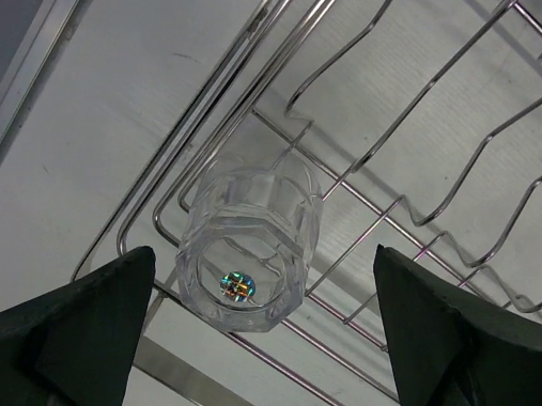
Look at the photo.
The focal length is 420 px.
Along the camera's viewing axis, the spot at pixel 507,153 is 8.8 inches out.
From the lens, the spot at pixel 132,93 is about 8.9 inches away.
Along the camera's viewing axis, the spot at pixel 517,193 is 9.1 inches out.
